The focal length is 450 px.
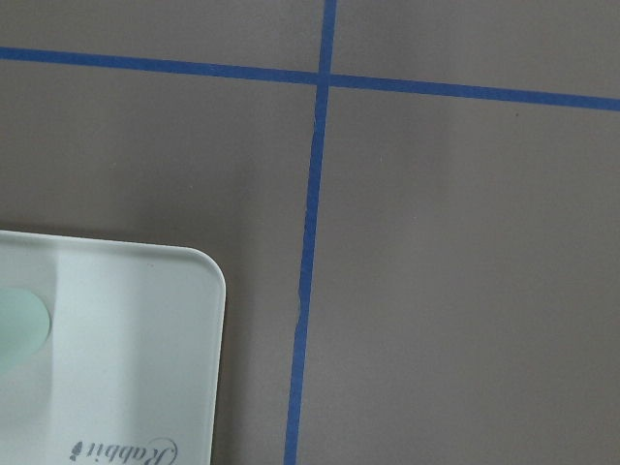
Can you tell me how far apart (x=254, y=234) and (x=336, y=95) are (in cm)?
13.6

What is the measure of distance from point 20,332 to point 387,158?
0.338m

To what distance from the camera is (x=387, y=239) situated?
0.374 meters

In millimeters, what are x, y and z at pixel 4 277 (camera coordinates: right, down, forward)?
(-255, 39, 371)

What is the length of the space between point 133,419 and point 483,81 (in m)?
0.407

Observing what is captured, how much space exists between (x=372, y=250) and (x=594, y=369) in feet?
0.699

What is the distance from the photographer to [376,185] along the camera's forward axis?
0.374 meters

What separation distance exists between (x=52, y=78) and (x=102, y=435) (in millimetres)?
301

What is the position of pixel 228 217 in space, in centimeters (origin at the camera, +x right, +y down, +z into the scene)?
(-6.9, -1.1, 37.4)

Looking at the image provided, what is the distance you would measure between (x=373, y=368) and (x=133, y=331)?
203 millimetres

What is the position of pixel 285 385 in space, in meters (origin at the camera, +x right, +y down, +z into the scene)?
(-0.021, 0.129, 0.375)

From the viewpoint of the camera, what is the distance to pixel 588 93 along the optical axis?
0.374 meters

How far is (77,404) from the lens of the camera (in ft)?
1.218

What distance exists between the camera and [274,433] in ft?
1.232

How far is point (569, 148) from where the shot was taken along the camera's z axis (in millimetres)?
374

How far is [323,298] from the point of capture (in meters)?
0.375

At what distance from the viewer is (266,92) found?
0.374 meters

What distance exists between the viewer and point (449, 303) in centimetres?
37.5
